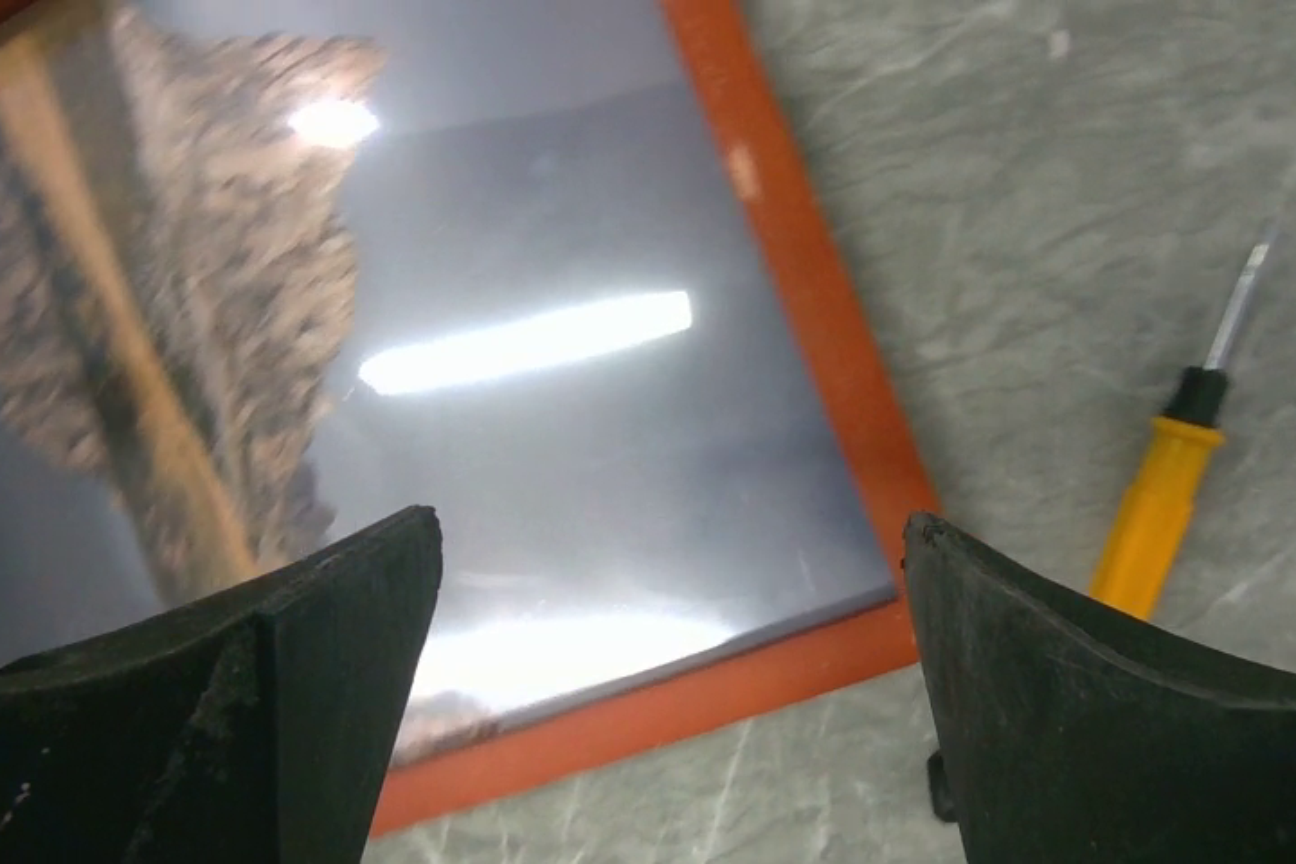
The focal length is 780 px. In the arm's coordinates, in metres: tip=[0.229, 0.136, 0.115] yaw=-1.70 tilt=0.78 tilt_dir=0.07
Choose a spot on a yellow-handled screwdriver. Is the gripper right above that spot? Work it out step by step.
Yellow-handled screwdriver: pixel (1154, 513)
Where the gripper would land: (747, 452)
Error right in the image ≈ 0.120 m
Error up in the image ≈ -0.014 m
Image right, in the arm's axes = (cos(yaw), sin(yaw)) = (cos(-1.70), sin(-1.70)) = (-0.129, -0.992)
Image up, in the arm's axes = (-sin(yaw), cos(yaw)) = (0.992, -0.129)
Move = error right · image right + error up · image up = 0.120 · (-0.129, -0.992) + (-0.014) · (0.992, -0.129) = (-0.029, -0.117) m
Target = tip + move = (0.229, 0.136) + (-0.029, -0.117) = (0.200, 0.019) m
Distance to move = √((-0.029)² + (-0.117)²) = 0.121 m
Lined up (within 0.02 m)? 0.121 ≥ 0.02, so no
